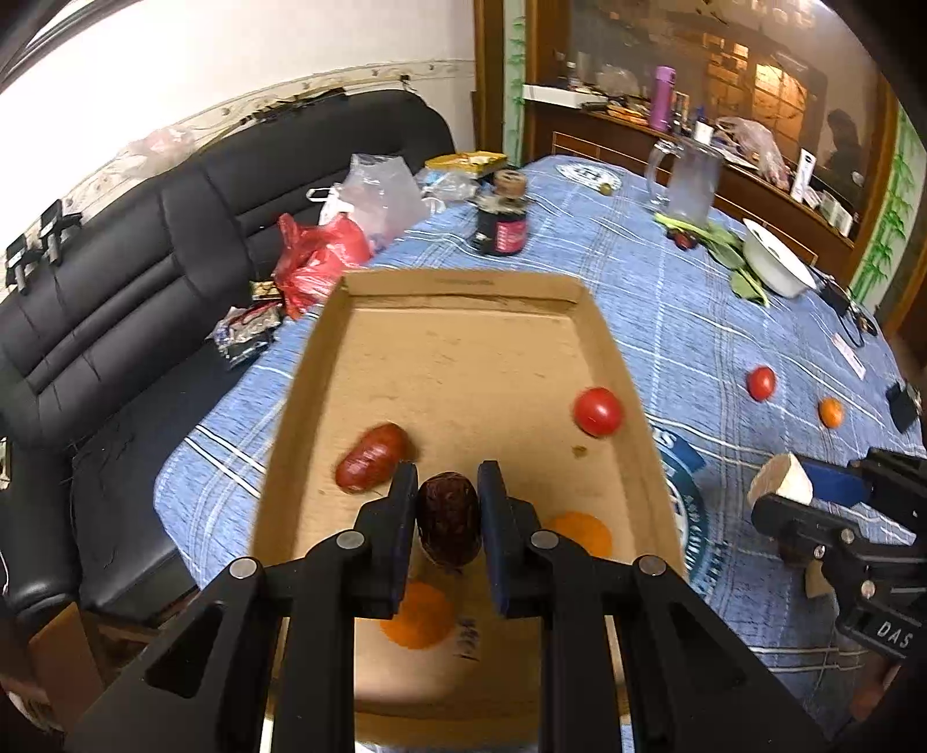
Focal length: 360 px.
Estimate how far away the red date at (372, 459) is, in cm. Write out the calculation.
Real span ~ 4.7 cm
Edge pixels: (338, 487), (406, 432)
Span in pixels = sqrt((406 - 338)**2 + (487 - 432)**2) = 87 px
Distance = focal length * real span / span in pixels = 360 * 4.7 / 87 = 19.4 cm
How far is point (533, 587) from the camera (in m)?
0.067
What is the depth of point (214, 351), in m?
0.774
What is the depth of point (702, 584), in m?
0.149
